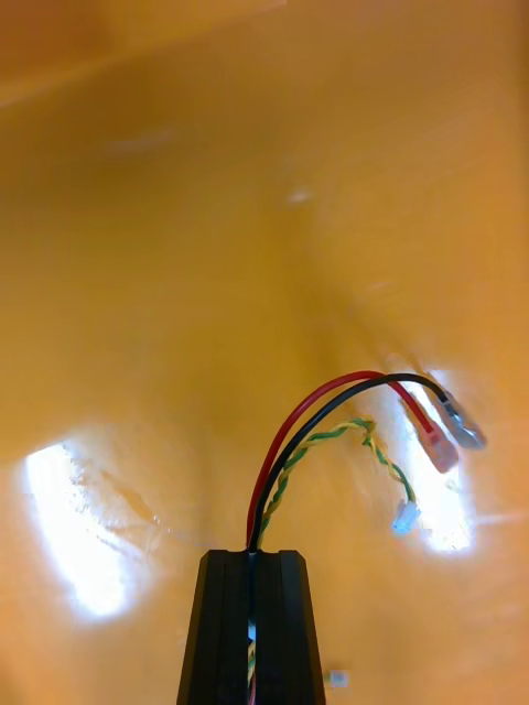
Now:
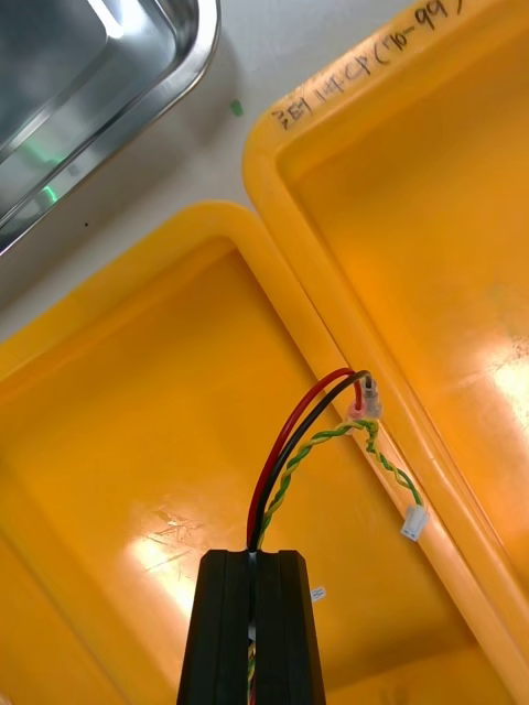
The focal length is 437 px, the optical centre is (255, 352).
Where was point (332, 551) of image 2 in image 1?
[432, 630]
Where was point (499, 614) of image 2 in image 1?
out of view
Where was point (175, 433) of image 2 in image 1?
[216, 342]
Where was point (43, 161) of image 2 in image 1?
out of view
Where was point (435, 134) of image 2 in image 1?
out of view
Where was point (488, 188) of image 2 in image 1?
out of view
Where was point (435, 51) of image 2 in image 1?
out of view
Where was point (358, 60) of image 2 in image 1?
out of view
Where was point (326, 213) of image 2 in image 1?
out of view
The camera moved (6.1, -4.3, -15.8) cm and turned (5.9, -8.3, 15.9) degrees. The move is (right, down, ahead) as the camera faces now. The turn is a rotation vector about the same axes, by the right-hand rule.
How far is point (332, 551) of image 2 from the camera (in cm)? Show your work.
Same point in image 1: (432, 630)
Lens distortion: small
Without the rotation = (432, 630) rotated by (-5.9, 8.3, -15.9) degrees = (618, 646)
Parallax in x = 618 - 332 = 286 px
Pixels from centre = 618 - 255 = 363 px
Depth = (focal length * move right - pixels from centre * move ahead) / parallax = (437 * 6.1 - 363 * (-15.8)) / 286 = (2665.7 - (-5735.4)) / 286 = 8401.1 / 286 = 29.4 cm
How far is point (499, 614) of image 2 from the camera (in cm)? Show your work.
Same point in image 1: out of view, so can't triangulate
Depth ~ 21.0 cm
